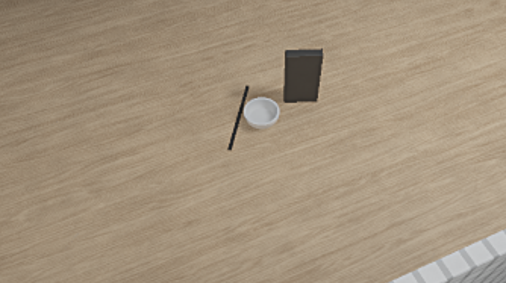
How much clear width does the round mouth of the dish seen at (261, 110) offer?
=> Approx. 6.8 centimetres
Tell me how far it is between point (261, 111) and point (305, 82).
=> Approx. 11.7 centimetres
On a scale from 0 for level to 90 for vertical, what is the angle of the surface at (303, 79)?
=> Approx. 90°
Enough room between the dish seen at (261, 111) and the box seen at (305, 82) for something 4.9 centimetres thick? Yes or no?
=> No
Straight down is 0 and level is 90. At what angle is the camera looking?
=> Approx. 36°
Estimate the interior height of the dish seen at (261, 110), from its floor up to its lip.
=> Approx. 2.3 centimetres
